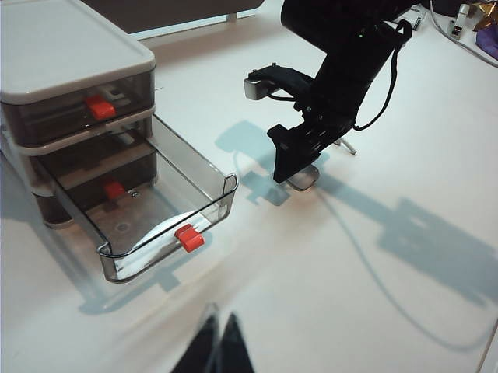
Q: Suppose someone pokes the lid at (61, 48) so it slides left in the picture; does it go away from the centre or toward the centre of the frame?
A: Away from the centre.
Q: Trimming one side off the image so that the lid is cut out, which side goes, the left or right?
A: Left.
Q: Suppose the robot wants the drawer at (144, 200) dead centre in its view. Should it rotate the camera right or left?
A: Left.
